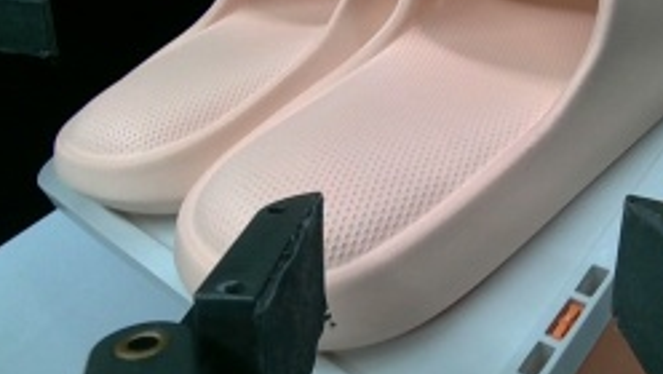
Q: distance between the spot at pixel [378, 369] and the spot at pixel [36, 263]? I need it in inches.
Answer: 18.6
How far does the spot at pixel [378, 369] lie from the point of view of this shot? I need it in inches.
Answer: 5.5
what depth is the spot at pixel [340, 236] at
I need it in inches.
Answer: 5.4
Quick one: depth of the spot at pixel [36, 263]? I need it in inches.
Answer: 21.0
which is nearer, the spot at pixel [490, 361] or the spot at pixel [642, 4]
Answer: spot at pixel [490, 361]
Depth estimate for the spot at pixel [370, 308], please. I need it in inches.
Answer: 5.3
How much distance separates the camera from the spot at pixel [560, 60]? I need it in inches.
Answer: 7.1
